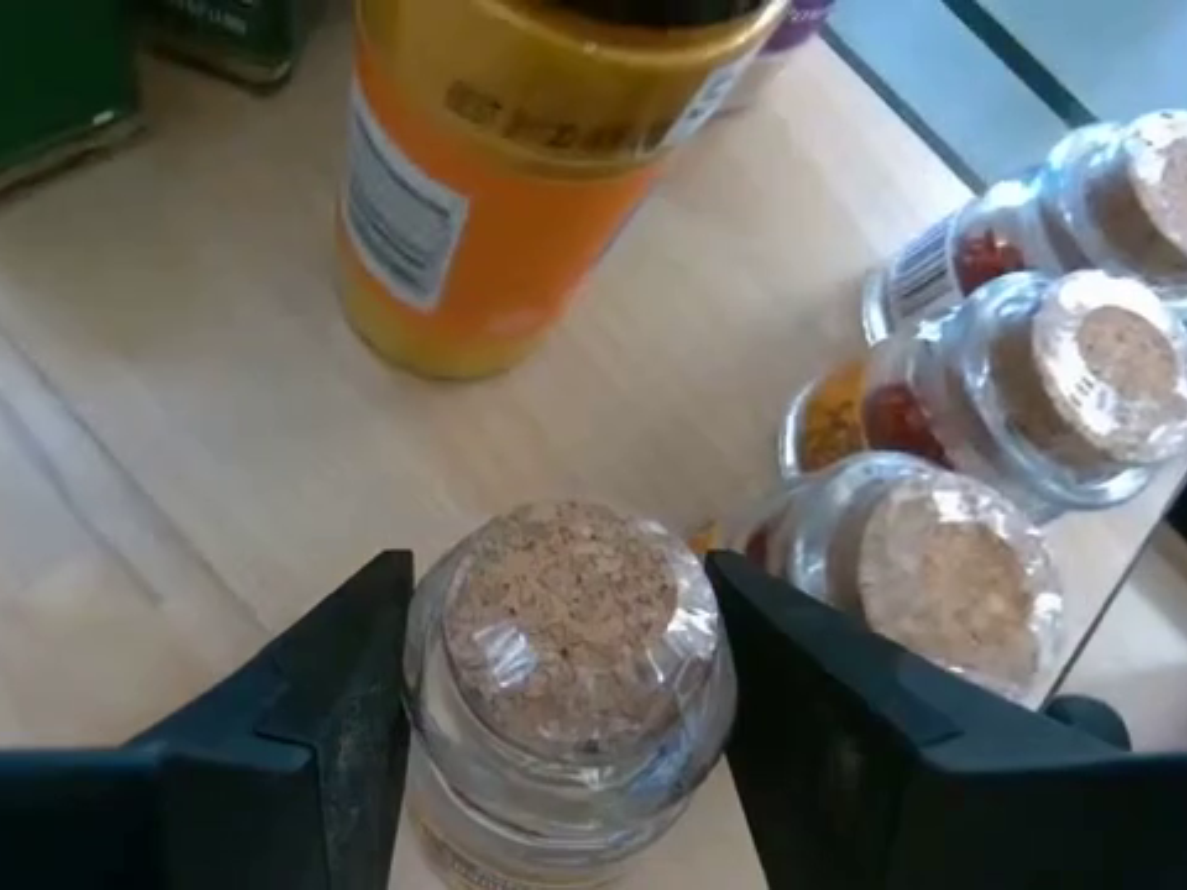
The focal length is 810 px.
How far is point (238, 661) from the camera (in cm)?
17.7
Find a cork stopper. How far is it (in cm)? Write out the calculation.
Location: (582, 631)
Endpoints: (450, 591), (706, 676)
Size in pixels = √((706 - 450)² + (676 - 591)²) = 270 px
Physical size ≈ 2.9 cm
Distance = focal length · physical size / size in pixels = 810 · 2.9 / 270 = 8.7 cm
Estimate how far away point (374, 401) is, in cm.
19.6
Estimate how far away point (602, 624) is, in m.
0.09
